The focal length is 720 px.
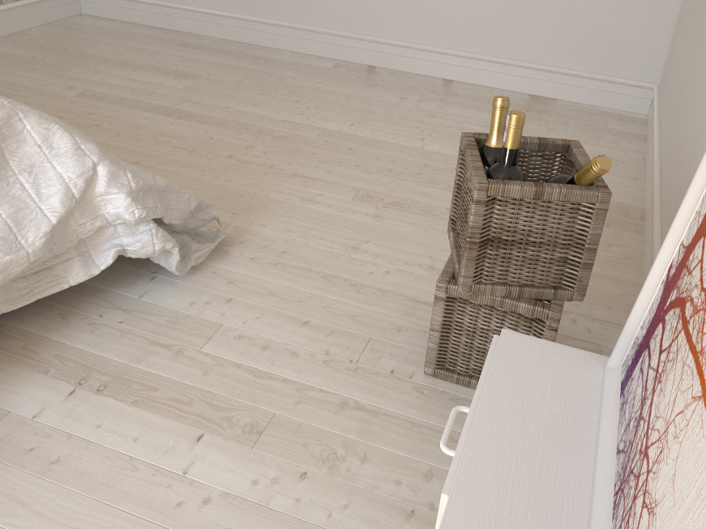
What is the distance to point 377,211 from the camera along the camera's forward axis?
7.87 feet

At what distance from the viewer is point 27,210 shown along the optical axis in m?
1.64

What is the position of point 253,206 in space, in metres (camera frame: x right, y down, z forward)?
(-0.33, -0.19, 2.37)

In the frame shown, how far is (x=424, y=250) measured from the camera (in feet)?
7.24

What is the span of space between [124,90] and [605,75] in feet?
7.44

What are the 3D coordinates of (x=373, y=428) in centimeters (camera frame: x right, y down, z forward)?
(4, 35, 158)

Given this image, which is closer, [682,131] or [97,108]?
[682,131]

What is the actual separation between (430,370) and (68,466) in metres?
0.80

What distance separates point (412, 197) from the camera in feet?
8.22

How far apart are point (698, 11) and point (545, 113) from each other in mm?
972

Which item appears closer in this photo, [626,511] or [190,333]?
[626,511]

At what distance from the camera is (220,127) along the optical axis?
115 inches

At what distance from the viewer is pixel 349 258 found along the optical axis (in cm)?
215

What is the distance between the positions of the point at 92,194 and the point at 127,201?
83 millimetres

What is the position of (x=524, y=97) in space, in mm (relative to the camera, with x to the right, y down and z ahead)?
(857, -831, 3497)

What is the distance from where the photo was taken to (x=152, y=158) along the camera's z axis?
263cm

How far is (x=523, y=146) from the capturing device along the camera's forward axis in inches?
63.8

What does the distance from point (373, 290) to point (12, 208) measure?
3.06 ft

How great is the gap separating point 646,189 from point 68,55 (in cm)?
282

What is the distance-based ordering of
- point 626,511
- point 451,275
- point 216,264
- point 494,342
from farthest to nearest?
point 216,264 → point 451,275 → point 494,342 → point 626,511

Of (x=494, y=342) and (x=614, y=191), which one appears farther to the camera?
(x=614, y=191)

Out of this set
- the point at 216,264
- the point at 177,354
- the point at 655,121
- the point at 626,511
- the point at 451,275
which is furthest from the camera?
the point at 655,121

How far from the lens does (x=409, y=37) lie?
11.9 ft
